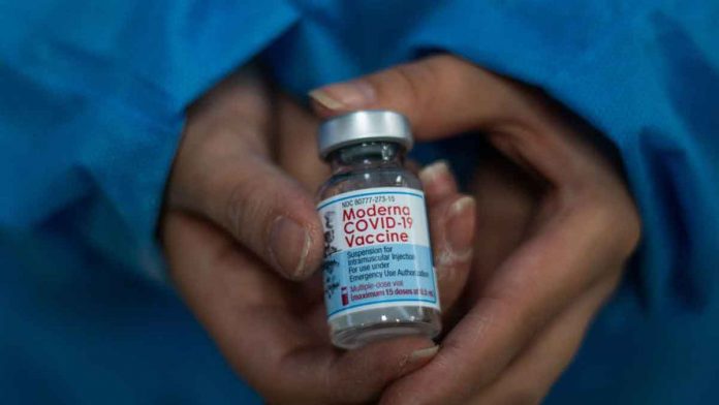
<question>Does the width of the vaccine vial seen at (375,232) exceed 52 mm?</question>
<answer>No</answer>
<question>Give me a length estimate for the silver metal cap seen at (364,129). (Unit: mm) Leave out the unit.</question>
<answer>20</answer>
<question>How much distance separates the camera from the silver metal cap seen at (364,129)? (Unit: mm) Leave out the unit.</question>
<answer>270</answer>
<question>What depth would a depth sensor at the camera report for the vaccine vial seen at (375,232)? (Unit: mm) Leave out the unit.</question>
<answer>259</answer>
